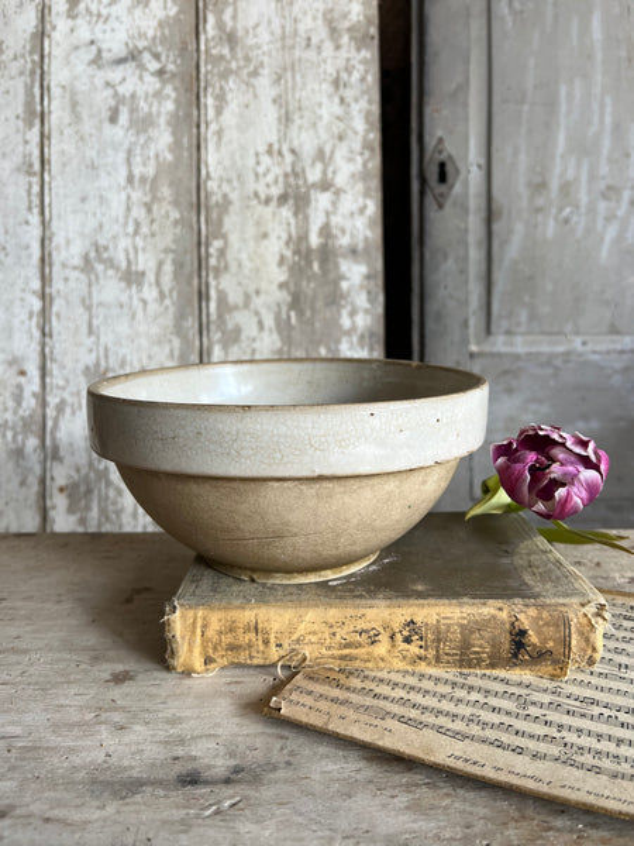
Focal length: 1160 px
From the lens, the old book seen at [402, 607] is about 661 millimeters away.
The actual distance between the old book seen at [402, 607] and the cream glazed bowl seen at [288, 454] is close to 115 millimeters.
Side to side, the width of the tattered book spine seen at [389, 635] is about 36 millimeters.
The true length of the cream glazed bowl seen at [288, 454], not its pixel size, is 214 millimeters.
